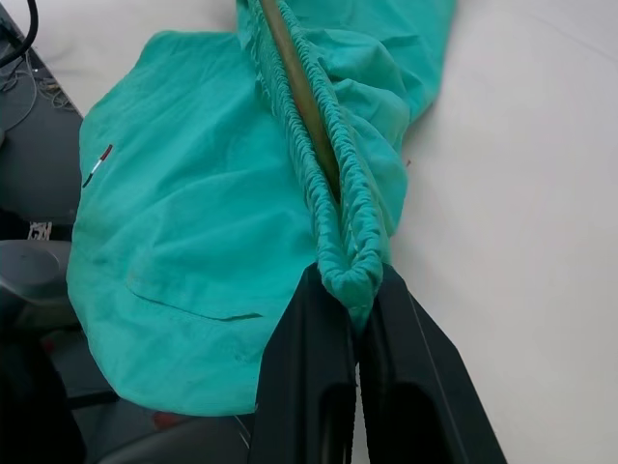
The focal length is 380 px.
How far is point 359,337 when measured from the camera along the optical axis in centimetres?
7.0

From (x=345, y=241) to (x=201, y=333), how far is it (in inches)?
3.51

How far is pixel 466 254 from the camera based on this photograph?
8.59 inches

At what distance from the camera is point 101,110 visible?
243mm

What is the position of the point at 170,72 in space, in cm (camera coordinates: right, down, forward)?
(-8.6, -10.2, 24.2)

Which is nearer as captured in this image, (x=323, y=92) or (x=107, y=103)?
(x=323, y=92)

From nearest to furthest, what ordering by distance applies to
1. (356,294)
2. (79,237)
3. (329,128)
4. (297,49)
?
(356,294), (329,128), (297,49), (79,237)

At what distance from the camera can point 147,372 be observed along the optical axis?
14.2cm

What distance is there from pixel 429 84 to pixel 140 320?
239mm

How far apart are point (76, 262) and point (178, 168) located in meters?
0.071

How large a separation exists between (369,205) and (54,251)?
401mm

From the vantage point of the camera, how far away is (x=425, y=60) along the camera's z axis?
27.8cm

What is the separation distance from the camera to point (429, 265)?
0.701 feet

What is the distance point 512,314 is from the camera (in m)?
0.202

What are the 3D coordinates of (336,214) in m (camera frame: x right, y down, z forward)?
(0.007, -0.004, 0.084)

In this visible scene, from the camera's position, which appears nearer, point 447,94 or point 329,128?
point 329,128

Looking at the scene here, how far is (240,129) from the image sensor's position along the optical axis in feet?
0.656

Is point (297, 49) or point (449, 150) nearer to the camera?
point (297, 49)

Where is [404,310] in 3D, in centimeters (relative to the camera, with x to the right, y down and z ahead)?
(1.8, 1.4, 6.8)

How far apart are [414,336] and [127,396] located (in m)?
0.119

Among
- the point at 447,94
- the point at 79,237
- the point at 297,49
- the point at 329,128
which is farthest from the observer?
the point at 447,94

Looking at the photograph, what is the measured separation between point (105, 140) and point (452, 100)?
235 millimetres

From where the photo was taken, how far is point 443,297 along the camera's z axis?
206 millimetres
